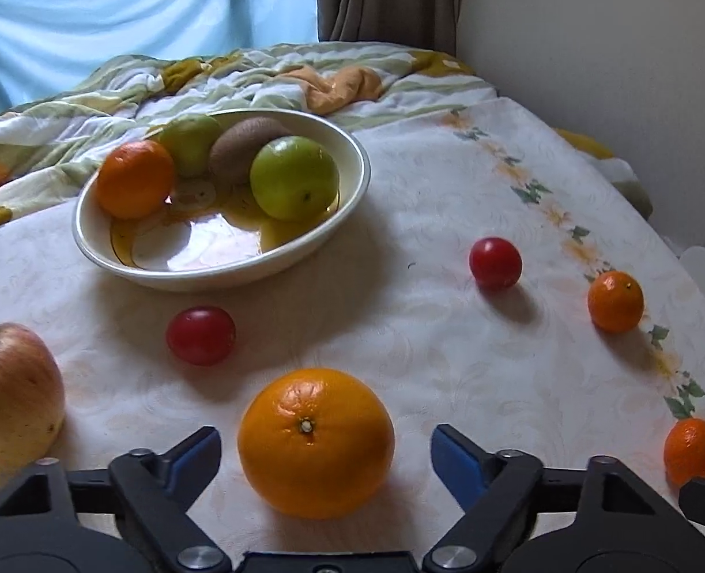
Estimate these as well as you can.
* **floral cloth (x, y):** 443,349
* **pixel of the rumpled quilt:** 40,124
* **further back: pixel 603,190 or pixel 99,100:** pixel 99,100
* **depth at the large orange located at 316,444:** 126 millimetres
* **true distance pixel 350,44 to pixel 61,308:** 1183 millimetres
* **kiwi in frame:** yes
